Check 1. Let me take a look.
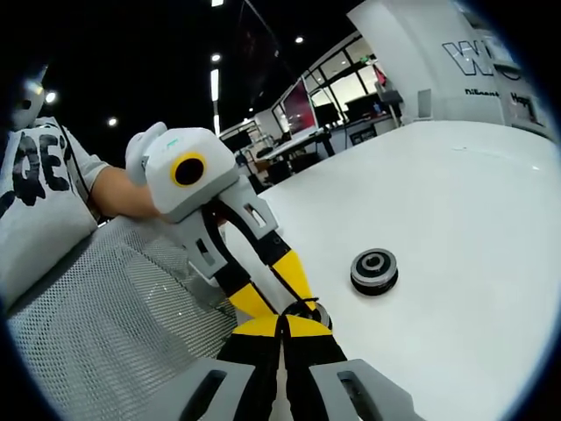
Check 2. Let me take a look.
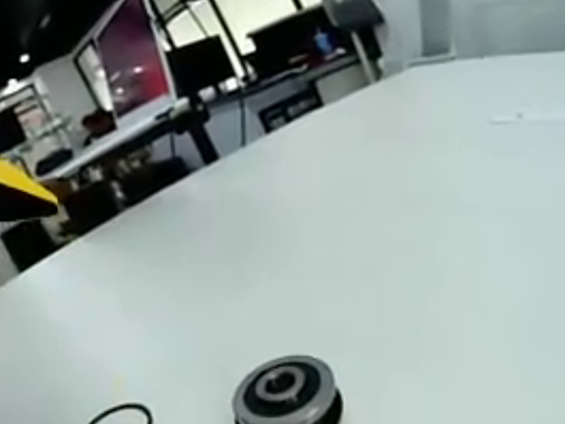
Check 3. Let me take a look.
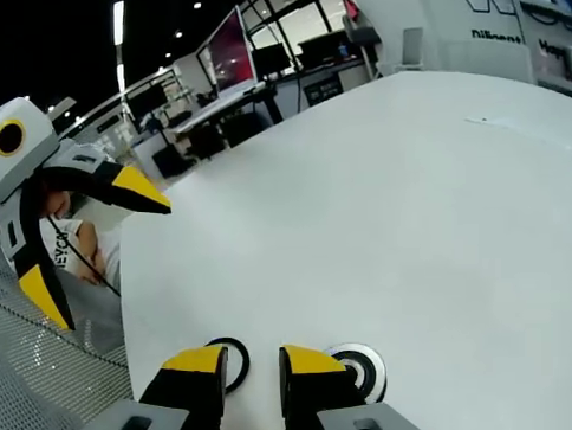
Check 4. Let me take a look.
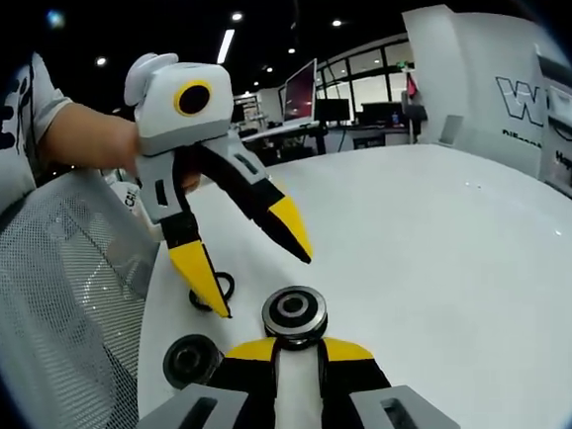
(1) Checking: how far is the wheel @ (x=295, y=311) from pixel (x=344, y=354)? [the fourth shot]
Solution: Approx. 0.049 m
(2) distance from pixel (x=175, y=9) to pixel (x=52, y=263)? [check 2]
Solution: Approx. 4.110 m
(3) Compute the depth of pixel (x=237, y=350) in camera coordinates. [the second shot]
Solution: Approx. 0.231 m
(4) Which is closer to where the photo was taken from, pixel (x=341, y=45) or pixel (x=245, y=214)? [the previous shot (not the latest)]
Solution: Pixel (x=245, y=214)
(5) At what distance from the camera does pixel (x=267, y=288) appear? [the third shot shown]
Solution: Approx. 0.197 m
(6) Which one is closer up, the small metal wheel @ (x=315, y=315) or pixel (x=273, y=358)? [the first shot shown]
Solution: Pixel (x=273, y=358)
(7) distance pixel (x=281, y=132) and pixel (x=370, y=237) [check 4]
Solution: Approx. 0.560 m
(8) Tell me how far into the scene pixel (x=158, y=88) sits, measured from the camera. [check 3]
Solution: Approx. 2.727 m
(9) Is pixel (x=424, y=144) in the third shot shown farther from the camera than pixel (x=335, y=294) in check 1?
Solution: Yes
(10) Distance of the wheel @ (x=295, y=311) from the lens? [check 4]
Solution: Approx. 0.118 m
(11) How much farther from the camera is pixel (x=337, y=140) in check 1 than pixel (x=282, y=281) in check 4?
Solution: 1.667 m
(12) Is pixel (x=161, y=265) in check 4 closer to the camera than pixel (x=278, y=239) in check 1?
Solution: No
